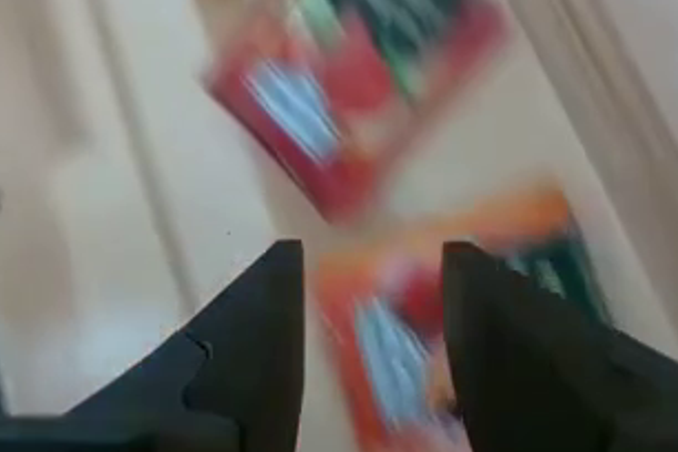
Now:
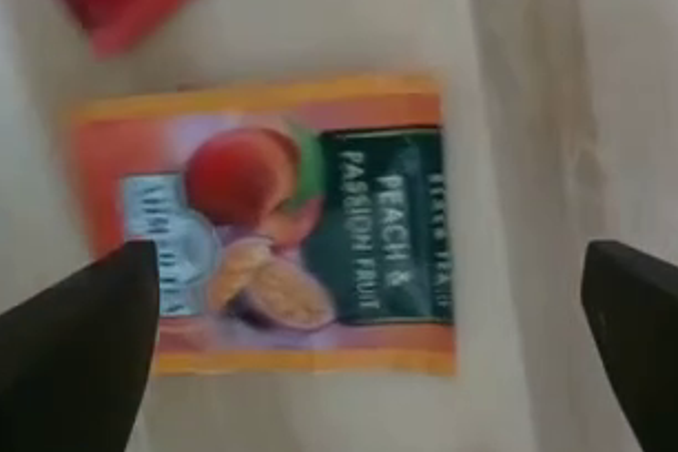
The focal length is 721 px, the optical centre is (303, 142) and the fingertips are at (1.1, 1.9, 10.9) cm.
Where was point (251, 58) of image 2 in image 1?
[429, 204]
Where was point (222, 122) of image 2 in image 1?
[414, 252]
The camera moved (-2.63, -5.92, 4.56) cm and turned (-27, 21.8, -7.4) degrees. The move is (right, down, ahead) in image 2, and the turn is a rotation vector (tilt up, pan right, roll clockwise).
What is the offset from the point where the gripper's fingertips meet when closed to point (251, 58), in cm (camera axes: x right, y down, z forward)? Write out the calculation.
In image 1: (429, 204)
Lens distortion: small
With the camera's turn undone = (429, 204) rotated by (27, -21.8, 7.4) degrees = (160, -157)
Shift in y = -157 − 58 = -215 px
Pixels from centre = -157 − 142 = -299 px
Depth = (focal length × move down − pixels from centre × move ahead) ÷ shift = (721 × (-5.92) − (-299) × 4.56) ÷ (-215) = (-4268.32 − (-1363.44)) ÷ (-215) = -2904.88 ÷ (-215) = 13.5 cm
Right of the camera = (x − centre x) × depth ÷ focal length = (251 − 303) × 13.5 ÷ 721 = -1.0 cm
Down from the camera = (y − centre y) × depth ÷ focal length = (58 − 142) × 13.5 ÷ 721 = -1.6 cm
From the fingertips = (right, down, depth) − fingertips = (-1.0, -1.6, 13.5) − (1.1, 1.9, 10.9) = (-2.1, -3.5, 2.6) cm
Is that point where the fingertips would close? no
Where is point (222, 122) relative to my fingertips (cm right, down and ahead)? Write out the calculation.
In image 1: (414, 252)
Lens distortion: small
With the camera's turn undone = (414, 252) rotated by (27, -21.8, 7.4) degrees = (138, -106)
Shift in y = -106 − 122 = -228 px
Pixels from centre = -106 − 142 = -248 px
Depth = (focal length × move down − pixels from centre × move ahead) ÷ shift = (721 × (-5.92) − (-248) × 4.56) ÷ (-228) = (-4268.32 − (-1130.88)) ÷ (-228) = -3137.44 ÷ (-228) = 13.8 cm
Right of the camera = (x − centre x) × depth ÷ focal length = (222 − 303) × 13.8 ÷ 721 = -1.6 cm
Down from the camera = (y − centre y) × depth ÷ focal length = (122 − 142) × 13.8 ÷ 721 = -0.4 cm
From the fingertips = (right, down, depth) − fingertips = (-1.6, -0.4, 13.8) − (1.1, 1.9, 10.9) = (-2.7, -2.3, 2.9) cm
Is that point where the fingertips would close? no
